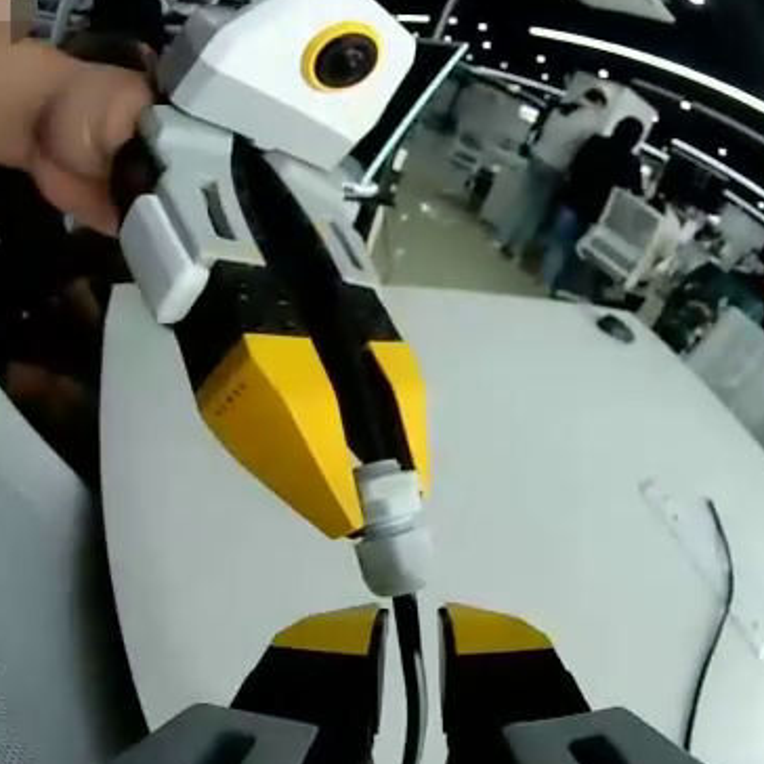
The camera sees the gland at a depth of 100 millimeters.
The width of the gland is 16 millimeters.
